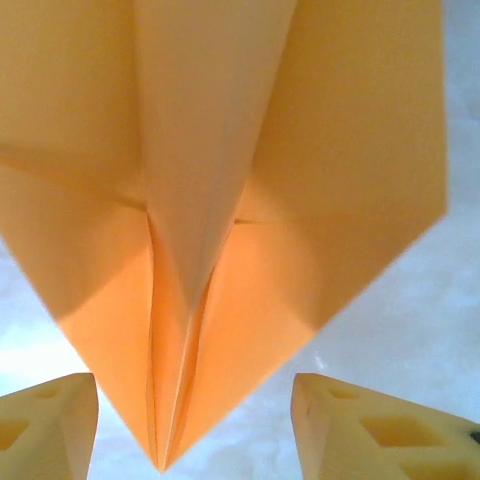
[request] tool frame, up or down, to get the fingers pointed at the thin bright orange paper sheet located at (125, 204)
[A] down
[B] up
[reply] [B] up
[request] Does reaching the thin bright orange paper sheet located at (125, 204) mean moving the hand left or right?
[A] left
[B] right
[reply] [A] left
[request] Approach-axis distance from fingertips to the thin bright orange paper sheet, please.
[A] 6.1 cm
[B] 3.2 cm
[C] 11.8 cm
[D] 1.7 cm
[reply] [B] 3.2 cm
